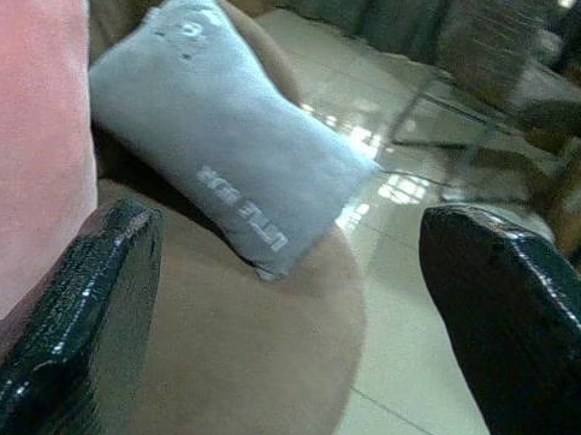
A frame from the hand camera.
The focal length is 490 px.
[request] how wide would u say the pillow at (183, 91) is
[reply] Roughly 0.19 m
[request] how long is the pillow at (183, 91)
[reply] Roughly 0.37 m
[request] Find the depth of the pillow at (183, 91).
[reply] Roughly 0.64 m
